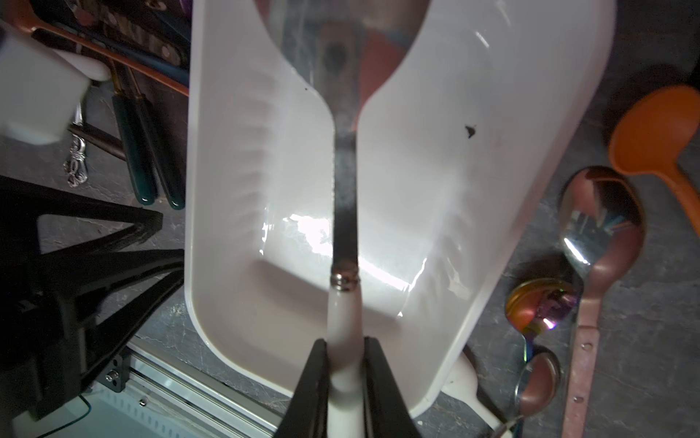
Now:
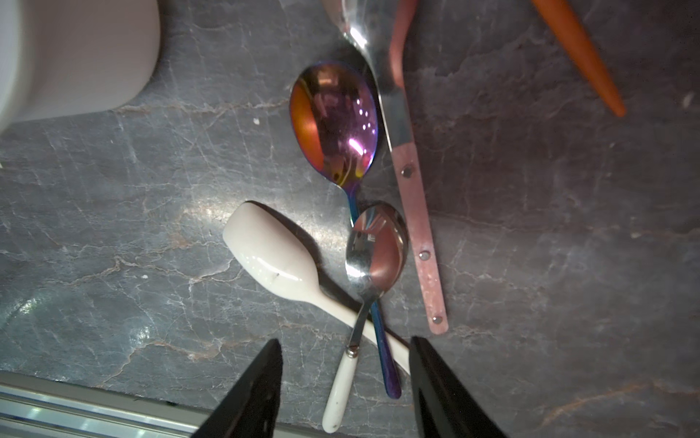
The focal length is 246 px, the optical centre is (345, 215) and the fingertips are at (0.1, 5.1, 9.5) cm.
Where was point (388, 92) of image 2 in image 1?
[589, 298]
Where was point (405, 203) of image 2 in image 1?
[575, 363]
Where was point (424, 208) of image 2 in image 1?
[591, 371]
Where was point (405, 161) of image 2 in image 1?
[587, 339]
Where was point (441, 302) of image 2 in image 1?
[580, 434]
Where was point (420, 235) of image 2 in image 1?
[580, 386]
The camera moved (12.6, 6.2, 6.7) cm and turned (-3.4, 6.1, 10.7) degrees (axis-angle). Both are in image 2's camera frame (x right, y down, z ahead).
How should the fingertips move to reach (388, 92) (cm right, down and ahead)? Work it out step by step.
Same point in image 1: (589, 298)
Lens distortion: small
Without the rotation = (589, 298) rotated by (3.4, -6.1, -10.7) degrees = (548, 236)
Disparity in x = 548 - 388 = 160 px
Pixels from centre = 548 - 345 = 203 px
Depth = (focal length * move right - pixels from centre * move ahead) / disparity = (246 * 12.6 - 203 * 6.7) / 160 = (3099.6 - 1360.1) / 160 = 1739.5 / 160 = 10.9 cm
Right of the camera ~ 1.9 cm
Down from the camera ~ -5.1 cm
Offset = (right, down, depth) - fingertips = (1.9, -5.1, 10.9) - (0.1, 5.1, 9.5) = (1.8, -10.2, 1.4) cm
Between the fingers? no
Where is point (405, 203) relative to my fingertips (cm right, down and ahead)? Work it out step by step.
Same point in image 1: (575, 363)
Lens distortion: small
Without the rotation = (575, 363) rotated by (3.4, -6.1, -10.7) degrees = (544, 295)
Disparity in x = 544 - 405 = 139 px
Pixels from centre = 544 - 345 = 199 px
Depth = (focal length * move right - pixels from centre * move ahead) / disparity = (246 * 12.6 - 199 * 6.7) / 139 = (3099.6 - 1333.3) / 139 = 1766.3 / 139 = 12.7 cm
Right of the camera = (x - centre x) * depth / focal length = (405 - 345) * 12.7 / 246 = 3.1 cm
Down from the camera = (y - centre y) * depth / focal length = (203 - 215) * 12.7 / 246 = -0.6 cm
Offset = (right, down, depth) - fingertips = (3.1, -0.6, 12.7) - (0.1, 5.1, 9.5) = (3.0, -5.7, 3.2) cm
Between the fingers? no
